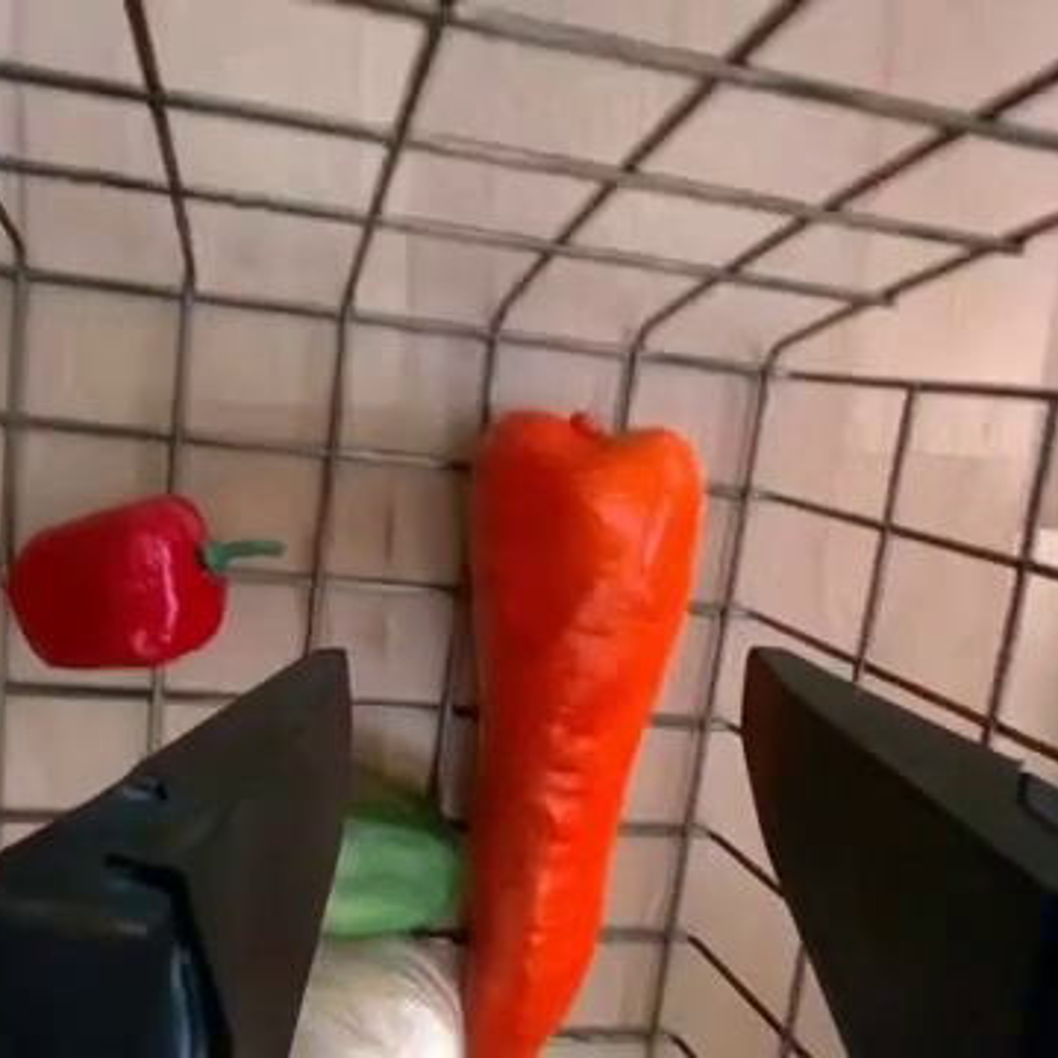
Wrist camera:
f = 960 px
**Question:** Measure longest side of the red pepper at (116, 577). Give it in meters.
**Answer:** 0.048 meters

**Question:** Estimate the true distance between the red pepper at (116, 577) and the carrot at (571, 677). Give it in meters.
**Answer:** 0.080 meters

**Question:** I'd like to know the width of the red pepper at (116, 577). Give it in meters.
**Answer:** 0.029 meters

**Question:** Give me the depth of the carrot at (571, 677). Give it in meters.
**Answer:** 0.170 meters

